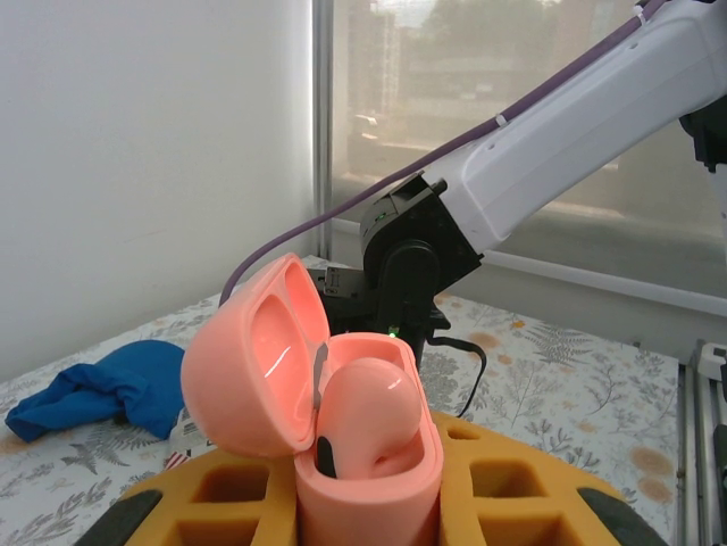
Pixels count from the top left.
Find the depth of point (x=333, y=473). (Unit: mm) 61 mm from the camera.
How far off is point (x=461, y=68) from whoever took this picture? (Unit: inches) Estimated at 31.3 in.
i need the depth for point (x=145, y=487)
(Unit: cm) 6.8 cm, roughly.
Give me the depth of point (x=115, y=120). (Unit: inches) Maybe 24.8 in.
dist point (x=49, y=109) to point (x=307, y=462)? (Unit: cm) 67.1 cm or so.
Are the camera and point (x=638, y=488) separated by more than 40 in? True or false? false
